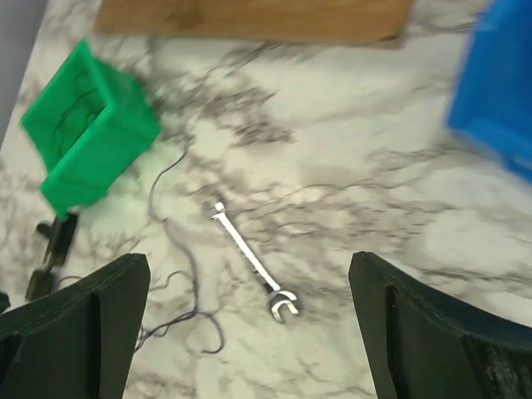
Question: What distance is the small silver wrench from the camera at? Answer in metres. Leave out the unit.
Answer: 0.349

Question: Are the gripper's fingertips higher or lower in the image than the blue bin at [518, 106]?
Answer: lower

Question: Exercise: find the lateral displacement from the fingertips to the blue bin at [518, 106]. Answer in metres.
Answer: right by 0.186

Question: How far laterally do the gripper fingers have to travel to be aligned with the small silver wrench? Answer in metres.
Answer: right by 0.021

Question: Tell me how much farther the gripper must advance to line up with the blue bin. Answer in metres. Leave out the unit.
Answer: 0.150

